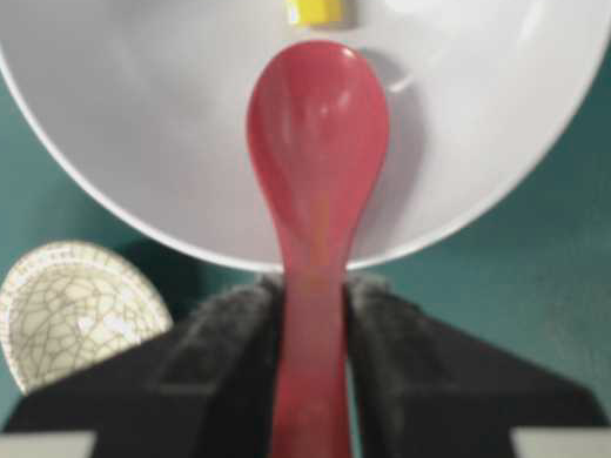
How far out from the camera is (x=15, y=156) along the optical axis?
26.7 cm

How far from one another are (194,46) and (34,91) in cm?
5.0

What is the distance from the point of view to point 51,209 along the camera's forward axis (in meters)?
0.271

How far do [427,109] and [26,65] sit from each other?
108mm

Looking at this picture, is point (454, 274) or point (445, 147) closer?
point (445, 147)

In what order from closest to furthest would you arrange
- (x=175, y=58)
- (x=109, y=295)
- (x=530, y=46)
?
(x=530, y=46)
(x=175, y=58)
(x=109, y=295)

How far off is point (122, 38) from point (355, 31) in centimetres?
6.7

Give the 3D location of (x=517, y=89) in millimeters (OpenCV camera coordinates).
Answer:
(54, -35, 194)

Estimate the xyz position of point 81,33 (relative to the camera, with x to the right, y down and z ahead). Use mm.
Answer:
(-61, -54, 213)

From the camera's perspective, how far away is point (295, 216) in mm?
176

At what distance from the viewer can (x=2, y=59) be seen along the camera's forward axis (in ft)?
0.652

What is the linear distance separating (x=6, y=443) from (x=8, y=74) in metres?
0.145

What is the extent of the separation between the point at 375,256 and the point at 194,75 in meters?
0.081

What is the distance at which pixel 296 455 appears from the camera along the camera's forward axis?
0.478ft

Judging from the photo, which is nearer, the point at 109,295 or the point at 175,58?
the point at 175,58

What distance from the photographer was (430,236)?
7.42 inches

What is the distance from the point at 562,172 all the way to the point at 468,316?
57 millimetres

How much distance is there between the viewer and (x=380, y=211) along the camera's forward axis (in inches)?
8.05

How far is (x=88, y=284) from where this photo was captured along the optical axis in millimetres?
262

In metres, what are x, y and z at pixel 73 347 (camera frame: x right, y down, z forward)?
(-0.083, 0.042, 0.273)

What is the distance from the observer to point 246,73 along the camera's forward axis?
0.753 feet

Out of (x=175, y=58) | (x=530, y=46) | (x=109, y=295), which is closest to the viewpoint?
(x=530, y=46)
